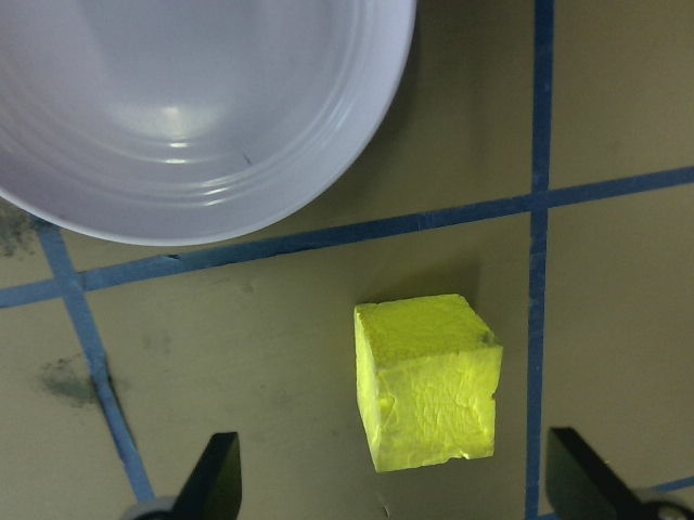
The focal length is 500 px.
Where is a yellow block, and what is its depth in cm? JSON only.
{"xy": [426, 395], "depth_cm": 22.6}
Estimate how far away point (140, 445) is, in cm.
27.8
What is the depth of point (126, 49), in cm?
20.7
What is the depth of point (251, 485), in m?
0.301
